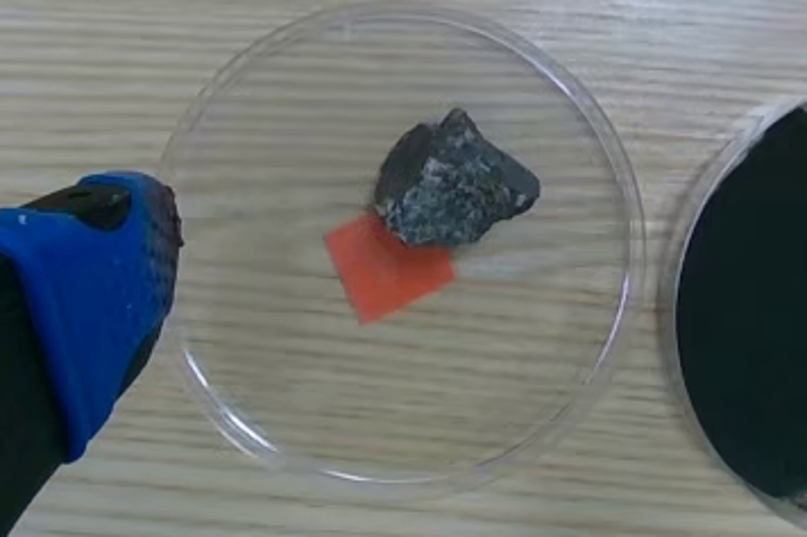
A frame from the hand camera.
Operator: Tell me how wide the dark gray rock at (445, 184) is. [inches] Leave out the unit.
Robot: 0.9
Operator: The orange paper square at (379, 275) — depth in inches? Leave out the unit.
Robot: 7.1
